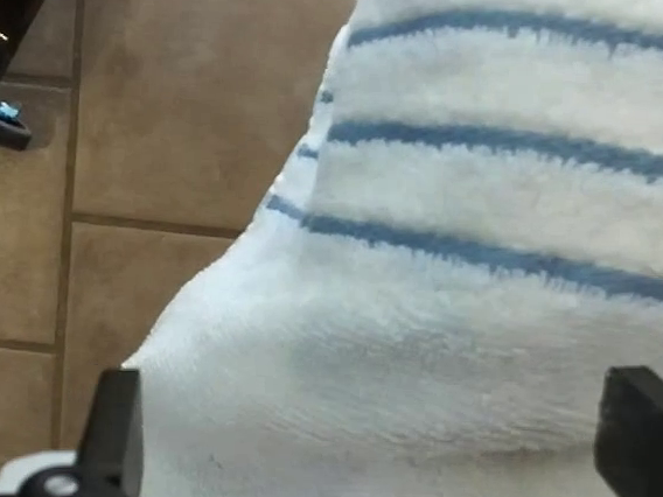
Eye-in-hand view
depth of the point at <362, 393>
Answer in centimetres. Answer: 19.4
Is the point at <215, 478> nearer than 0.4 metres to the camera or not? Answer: Yes
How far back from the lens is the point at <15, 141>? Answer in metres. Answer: 0.865
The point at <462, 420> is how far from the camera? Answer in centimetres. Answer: 18.8
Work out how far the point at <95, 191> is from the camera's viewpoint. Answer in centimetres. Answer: 92.8
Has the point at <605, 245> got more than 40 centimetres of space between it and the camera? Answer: No
